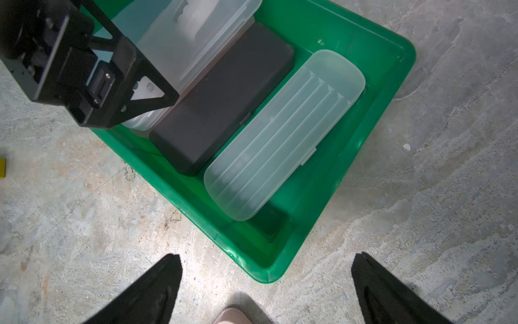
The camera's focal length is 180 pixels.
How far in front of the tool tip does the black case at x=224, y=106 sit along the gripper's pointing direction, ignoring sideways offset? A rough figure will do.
16 centimetres
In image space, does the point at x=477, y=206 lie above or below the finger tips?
Above
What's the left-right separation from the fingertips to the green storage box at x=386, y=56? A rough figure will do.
Right by 13 centimetres
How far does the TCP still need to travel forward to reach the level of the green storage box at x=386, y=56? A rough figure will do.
15 centimetres
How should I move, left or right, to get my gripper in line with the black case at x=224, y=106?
Left
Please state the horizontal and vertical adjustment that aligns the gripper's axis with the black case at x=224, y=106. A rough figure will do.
Left by 5 centimetres, up by 4 centimetres
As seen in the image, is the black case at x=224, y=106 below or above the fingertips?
Above
